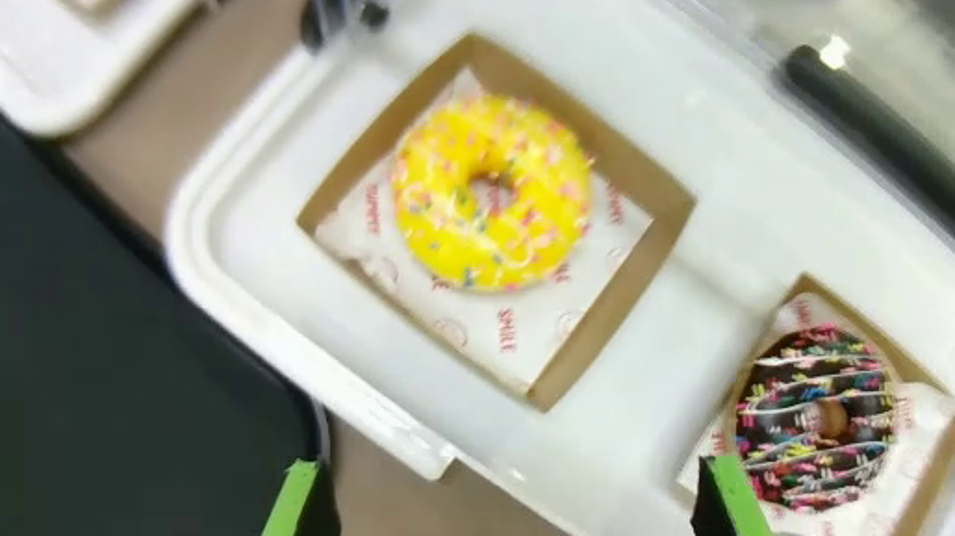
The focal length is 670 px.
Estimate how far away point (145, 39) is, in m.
0.291
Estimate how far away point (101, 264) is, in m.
0.289
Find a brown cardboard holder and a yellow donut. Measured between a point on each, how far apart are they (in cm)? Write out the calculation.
Brown cardboard holder: at (497, 67), depth: about 32.3 cm
Yellow donut: at (497, 138), depth: about 30.0 cm
Offset across the image: about 4.0 cm
Depth offset = 32.3 - 30.0 = 2.3 cm
Straight-line distance = sqrt(offset across the image^2 + depth offset^2) = sqrt(4.0^2 + 2.3^2) = 4.6 cm
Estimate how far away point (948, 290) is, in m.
0.376
